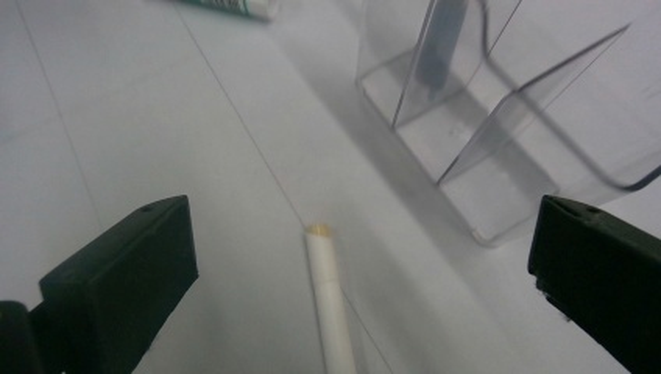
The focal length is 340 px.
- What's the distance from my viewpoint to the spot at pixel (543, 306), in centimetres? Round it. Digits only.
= 16
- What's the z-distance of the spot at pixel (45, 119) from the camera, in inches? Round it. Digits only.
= 8
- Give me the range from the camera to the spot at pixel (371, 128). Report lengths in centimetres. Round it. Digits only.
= 20
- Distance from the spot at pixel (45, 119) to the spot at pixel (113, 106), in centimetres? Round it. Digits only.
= 4
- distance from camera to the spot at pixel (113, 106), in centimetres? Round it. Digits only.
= 21
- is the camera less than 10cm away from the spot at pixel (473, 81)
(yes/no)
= no
